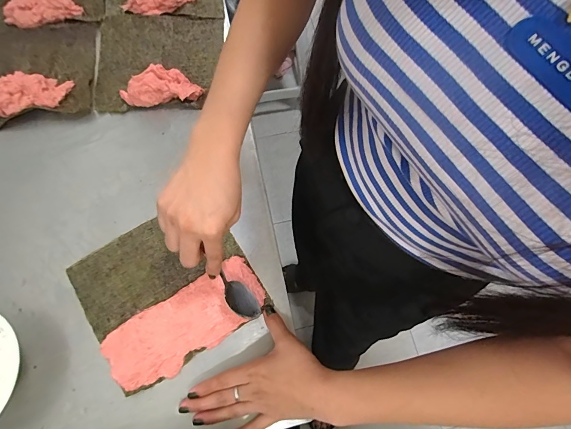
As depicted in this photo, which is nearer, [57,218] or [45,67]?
[57,218]

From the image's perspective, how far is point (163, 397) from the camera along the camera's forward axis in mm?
380

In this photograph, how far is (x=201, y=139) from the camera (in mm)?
320

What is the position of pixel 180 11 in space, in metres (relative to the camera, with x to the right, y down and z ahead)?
(-0.182, -0.351, 0.583)

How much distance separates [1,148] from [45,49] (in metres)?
0.180

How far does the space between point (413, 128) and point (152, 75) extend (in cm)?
45.5

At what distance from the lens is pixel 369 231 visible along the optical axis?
0.345m

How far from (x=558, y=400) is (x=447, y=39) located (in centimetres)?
26.7

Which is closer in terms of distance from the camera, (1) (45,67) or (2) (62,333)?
(2) (62,333)

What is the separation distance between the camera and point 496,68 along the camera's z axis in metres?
0.145

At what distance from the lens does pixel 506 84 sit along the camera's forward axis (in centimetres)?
14.3

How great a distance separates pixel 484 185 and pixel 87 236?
1.510 ft

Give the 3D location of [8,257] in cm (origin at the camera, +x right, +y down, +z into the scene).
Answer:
(-36.1, 5.6, 43.8)

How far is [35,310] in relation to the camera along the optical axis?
1.374 feet

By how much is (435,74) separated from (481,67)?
0.018 meters

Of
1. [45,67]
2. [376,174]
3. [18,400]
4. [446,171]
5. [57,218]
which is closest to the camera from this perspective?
[446,171]

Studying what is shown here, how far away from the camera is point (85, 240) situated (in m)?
0.445

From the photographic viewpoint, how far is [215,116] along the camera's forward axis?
0.322m

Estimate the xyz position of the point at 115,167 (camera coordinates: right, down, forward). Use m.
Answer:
(-0.244, -0.067, 0.482)

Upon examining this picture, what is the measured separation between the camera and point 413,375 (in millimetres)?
300

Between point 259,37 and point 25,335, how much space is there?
435mm

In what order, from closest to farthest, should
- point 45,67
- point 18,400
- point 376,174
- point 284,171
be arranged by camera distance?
point 376,174, point 18,400, point 45,67, point 284,171

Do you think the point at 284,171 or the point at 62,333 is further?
the point at 284,171
